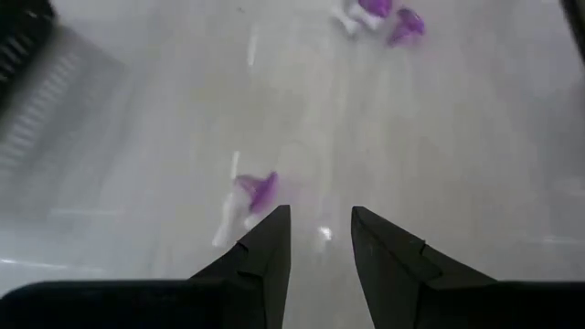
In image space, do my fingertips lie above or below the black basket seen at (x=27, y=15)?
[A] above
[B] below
B
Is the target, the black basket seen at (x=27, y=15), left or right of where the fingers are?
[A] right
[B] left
B
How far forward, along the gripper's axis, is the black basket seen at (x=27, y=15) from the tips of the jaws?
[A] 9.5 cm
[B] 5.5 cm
A
